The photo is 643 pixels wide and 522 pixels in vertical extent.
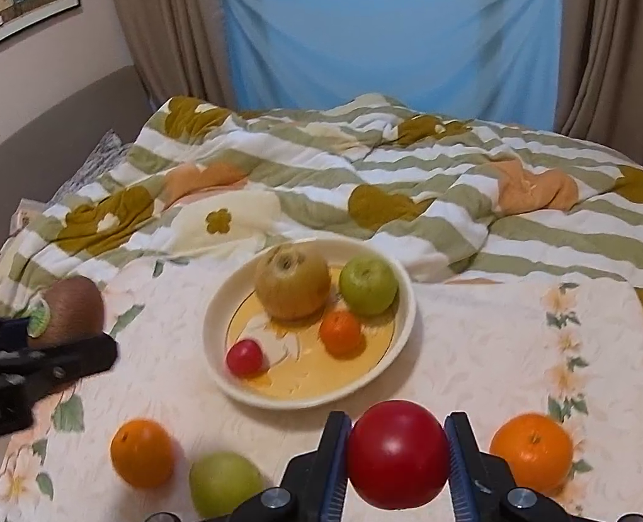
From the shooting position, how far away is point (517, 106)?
1.276m

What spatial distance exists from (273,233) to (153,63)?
4.107 feet

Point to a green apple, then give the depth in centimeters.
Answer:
(369, 285), 32.7 centimeters

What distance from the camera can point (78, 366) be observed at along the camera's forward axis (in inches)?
5.82

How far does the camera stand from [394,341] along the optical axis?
0.311 meters

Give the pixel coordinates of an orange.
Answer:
[531, 452]

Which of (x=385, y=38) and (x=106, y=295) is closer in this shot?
(x=106, y=295)

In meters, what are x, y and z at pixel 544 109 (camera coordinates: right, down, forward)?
(0.811, -0.627, 1.235)

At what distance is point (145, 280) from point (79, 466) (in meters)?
0.257

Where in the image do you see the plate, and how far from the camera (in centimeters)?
(218, 313), 37.5 centimeters

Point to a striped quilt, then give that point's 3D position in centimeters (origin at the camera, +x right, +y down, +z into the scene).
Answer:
(458, 200), at (26.1, -12.4, 71.9)

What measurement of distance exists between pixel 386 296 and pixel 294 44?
1465 millimetres

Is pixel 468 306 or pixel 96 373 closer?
pixel 96 373

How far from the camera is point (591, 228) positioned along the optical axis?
2.202ft

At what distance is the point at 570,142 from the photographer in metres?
0.993

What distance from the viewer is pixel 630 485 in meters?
0.176

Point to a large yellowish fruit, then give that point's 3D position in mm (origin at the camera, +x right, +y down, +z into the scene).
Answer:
(292, 282), at (-25, 18, 338)

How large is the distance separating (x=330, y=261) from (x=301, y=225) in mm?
428

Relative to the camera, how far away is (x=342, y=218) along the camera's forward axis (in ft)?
2.623

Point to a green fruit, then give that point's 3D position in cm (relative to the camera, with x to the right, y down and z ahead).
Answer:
(225,482), at (-6.9, 13.9, 21.8)

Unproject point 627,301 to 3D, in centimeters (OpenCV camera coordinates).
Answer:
(30.2, 2.9, 29.6)

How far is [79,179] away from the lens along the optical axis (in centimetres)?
121.3
